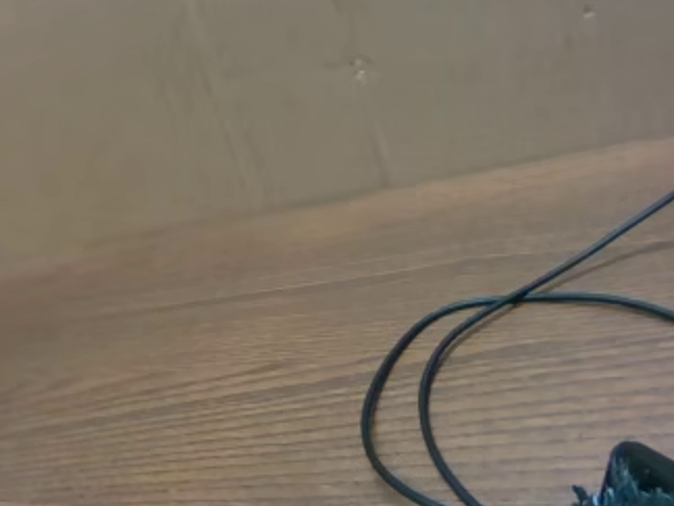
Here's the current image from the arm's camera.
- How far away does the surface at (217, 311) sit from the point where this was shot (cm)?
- It's about 54.2 cm away.
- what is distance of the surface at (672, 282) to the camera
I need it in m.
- Close to 0.405 m.
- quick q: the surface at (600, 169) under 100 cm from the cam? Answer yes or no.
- yes
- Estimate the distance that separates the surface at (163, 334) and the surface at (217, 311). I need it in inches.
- 1.9 in
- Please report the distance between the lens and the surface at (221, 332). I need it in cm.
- Its depth is about 51.1 cm.
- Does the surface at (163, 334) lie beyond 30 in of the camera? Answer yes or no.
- no
